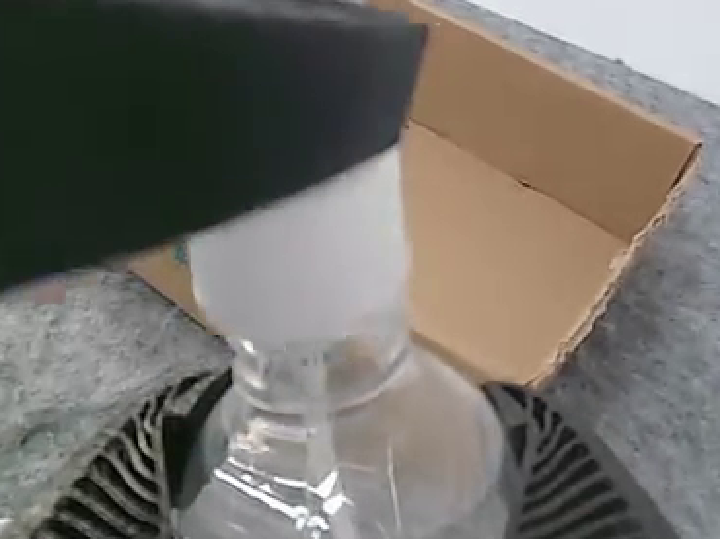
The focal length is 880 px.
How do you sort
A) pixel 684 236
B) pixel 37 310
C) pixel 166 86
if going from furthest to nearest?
pixel 684 236, pixel 37 310, pixel 166 86

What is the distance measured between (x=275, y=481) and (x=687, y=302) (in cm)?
25.4

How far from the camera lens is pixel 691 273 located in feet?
1.108

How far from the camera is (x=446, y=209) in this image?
0.343 m

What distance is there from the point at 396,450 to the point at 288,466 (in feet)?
0.043

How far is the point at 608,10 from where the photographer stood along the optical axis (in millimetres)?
448

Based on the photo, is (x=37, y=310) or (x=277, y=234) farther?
(x=37, y=310)

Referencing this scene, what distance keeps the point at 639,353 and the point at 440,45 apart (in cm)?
14.7

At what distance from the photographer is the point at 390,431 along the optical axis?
107 millimetres

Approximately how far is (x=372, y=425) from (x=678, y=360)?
0.732 feet

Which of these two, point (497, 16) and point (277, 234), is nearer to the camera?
point (277, 234)

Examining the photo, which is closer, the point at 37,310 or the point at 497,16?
the point at 37,310

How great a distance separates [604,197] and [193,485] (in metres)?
0.271

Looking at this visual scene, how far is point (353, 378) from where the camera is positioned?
0.104 m

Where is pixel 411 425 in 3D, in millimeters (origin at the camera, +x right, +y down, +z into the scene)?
(6, 19, 108)

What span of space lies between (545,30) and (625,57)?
0.150ft

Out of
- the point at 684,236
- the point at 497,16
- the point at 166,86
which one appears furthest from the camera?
the point at 497,16

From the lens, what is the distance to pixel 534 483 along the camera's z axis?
10.4 centimetres

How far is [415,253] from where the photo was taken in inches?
12.65

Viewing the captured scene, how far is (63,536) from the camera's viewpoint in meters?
0.095

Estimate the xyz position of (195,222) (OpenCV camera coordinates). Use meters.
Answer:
(-0.013, -0.004, 0.069)

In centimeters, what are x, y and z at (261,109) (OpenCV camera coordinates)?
(-0.8, -1.2, 6.8)

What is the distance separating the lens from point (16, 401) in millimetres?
249
